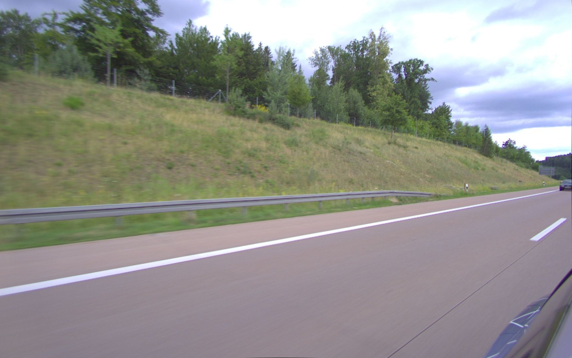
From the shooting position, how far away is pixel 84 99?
18.9 meters

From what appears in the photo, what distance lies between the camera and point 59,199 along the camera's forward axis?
9.79 m

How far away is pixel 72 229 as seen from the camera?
7763 mm

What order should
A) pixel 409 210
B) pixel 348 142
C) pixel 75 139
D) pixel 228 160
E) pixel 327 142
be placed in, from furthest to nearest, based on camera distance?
1. pixel 348 142
2. pixel 327 142
3. pixel 228 160
4. pixel 75 139
5. pixel 409 210

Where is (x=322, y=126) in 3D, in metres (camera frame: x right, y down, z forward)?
(5.15, -6.03, 37.91)

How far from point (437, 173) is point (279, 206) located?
31.6m

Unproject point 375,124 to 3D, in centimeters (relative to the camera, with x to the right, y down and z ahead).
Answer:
(1920, -1005, 6106)

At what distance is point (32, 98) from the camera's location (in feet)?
54.5

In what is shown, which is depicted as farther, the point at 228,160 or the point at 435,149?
the point at 435,149

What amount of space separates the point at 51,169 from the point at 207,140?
30.3 feet

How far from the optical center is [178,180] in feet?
47.6

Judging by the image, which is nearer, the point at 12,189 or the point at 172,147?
the point at 12,189

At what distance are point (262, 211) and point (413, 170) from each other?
90.6 feet

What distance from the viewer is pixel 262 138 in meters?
24.4

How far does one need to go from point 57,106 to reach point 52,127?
3252 millimetres

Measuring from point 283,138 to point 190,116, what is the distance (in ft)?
26.8

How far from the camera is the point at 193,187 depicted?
14.0m

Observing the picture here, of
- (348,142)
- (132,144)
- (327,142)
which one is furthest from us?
(348,142)

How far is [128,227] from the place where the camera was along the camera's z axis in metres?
7.88

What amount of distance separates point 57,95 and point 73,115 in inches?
135

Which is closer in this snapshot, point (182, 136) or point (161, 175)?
point (161, 175)

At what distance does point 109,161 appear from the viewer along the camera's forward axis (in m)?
13.7

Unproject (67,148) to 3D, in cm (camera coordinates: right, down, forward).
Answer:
(-967, -117, 1334)
